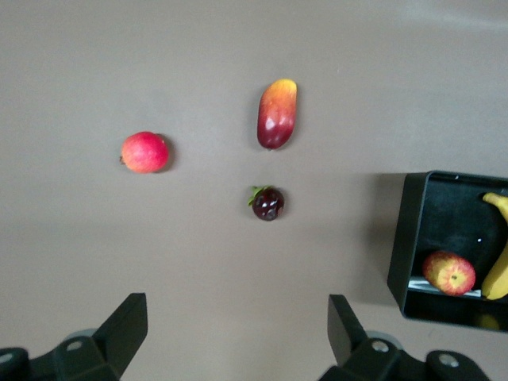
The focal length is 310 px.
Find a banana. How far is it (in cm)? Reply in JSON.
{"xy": [494, 286], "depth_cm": 53.8}
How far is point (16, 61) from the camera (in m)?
0.596
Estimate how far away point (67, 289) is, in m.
0.652
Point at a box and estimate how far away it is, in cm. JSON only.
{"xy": [445, 214], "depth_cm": 56.0}
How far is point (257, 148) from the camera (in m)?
0.577
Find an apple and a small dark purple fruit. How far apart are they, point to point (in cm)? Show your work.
Apple: pixel (448, 271), depth ~ 50.9 cm
Small dark purple fruit: pixel (267, 198), depth ~ 53.6 cm
Gap across the image ~ 32.6 cm
Depth gap = 53.6 - 50.9 = 2.7 cm
Total distance = sqrt(gap across the image**2 + depth gap**2) = sqrt(32.6**2 + 2.7**2) = 32.7 cm
